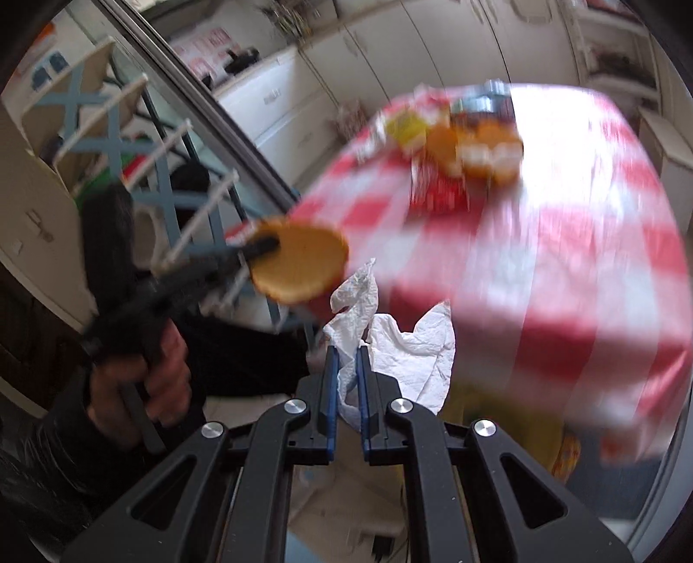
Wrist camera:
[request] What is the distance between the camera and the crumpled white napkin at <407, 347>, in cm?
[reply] The crumpled white napkin at <407, 347> sits about 13.5 centimetres away.
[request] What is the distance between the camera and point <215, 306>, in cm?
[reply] Point <215, 306> sits about 53.1 centimetres away.
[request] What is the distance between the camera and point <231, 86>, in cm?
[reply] Point <231, 86> sits about 96.7 centimetres away.
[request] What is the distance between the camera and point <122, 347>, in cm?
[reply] Point <122, 347> sits about 11.7 centimetres away.
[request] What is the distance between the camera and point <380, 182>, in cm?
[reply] Point <380, 182> sits about 32.7 centimetres away.
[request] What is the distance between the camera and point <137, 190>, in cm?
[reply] Point <137, 190> sits about 34.9 centimetres away.
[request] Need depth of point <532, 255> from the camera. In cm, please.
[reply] The depth is 16.9 centimetres.
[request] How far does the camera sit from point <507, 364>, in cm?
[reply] Its depth is about 15.3 centimetres.
